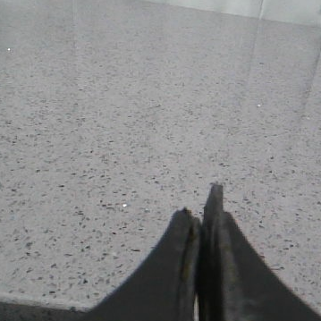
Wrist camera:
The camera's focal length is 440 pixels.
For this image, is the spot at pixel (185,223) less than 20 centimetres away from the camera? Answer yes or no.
Yes.
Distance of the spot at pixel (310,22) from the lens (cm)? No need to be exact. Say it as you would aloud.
Seventy-two centimetres.
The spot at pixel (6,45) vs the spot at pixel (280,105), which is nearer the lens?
The spot at pixel (280,105).
